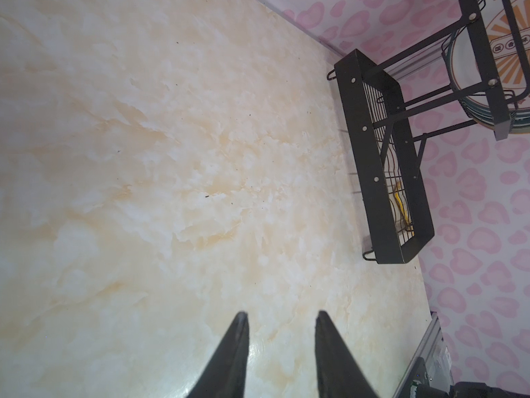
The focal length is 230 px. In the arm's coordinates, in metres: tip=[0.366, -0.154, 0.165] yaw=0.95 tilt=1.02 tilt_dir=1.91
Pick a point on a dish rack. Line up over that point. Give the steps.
Dish rack: pixel (383, 156)
Where the gripper would land: (156, 298)
Offset right in the image: about 0.335 m
Offset up in the image: about 0.210 m
Image right, in the arm's axes = (cos(yaw), sin(yaw)) = (cos(0.95), sin(0.95)) = (0.582, 0.813)
Image up, in the arm's axes = (-sin(yaw), cos(yaw)) = (-0.813, 0.582)
Move = offset right * image right + offset up * image up = 0.335 * (0.582, 0.813) + 0.210 * (-0.813, 0.582) = (0.024, 0.395) m
Target = tip + move = (0.366, -0.154) + (0.024, 0.395) = (0.390, 0.241) m
Distance to move = sqrt(0.024^2 + 0.395^2) = 0.396 m
Lined up before moving (within 0.02 m)? 0.396 >= 0.02, so no
